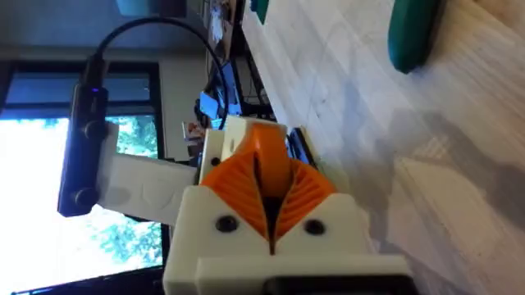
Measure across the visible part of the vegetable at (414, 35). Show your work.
Actual size: about 3.7 cm
Opposite edges: (388, 30), (432, 39)
Size in the image = sqrt((432 - 388)^2 + (39 - 30)^2) = 45 px
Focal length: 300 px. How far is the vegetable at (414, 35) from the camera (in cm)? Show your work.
Depth = focal length * actual size / size in the image = 300 * 3.7 / 45 = 24.7 cm
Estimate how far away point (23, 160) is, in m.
1.885
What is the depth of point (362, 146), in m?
0.355
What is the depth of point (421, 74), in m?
0.270
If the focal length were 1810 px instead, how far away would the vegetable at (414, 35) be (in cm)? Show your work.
Depth = focal length * actual size / size in the image = 1810 * 3.7 / 45 = 148.8 cm
